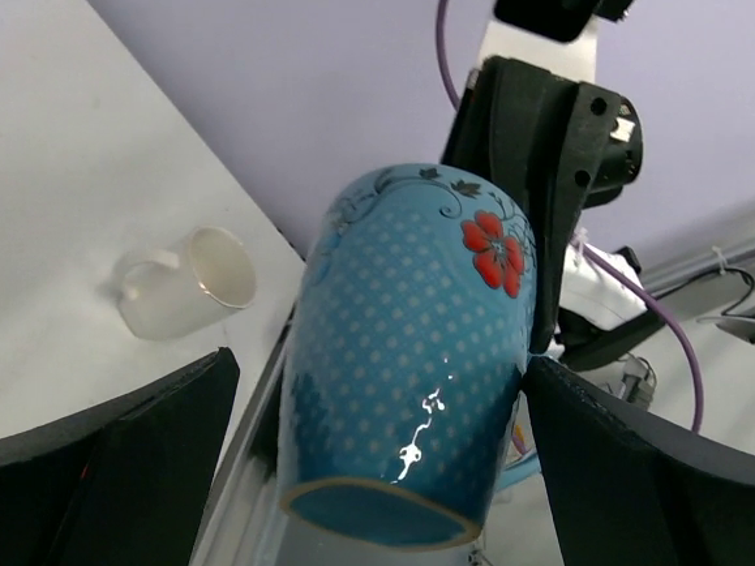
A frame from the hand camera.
(1) Were both items moved onto the same ray from the camera without changing their distances, which would be the occluded one, the light blue cup at pixel (x=408, y=338) or the white mug at pixel (x=183, y=287)?
Solution: the white mug
(2) To stretch a string straight from the camera to one object, which needs the shorter string, the light blue cup at pixel (x=408, y=338) or the white mug at pixel (x=183, y=287)?
Solution: the light blue cup
(3) Someone behind the camera is looking at the light blue cup at pixel (x=408, y=338). Which way should they turn their head to see the white mug at pixel (x=183, y=287), left or right?
Solution: left
(4) Is the x-value of the light blue cup at pixel (x=408, y=338) larger than that of the white mug at pixel (x=183, y=287) in the image?
Solution: yes
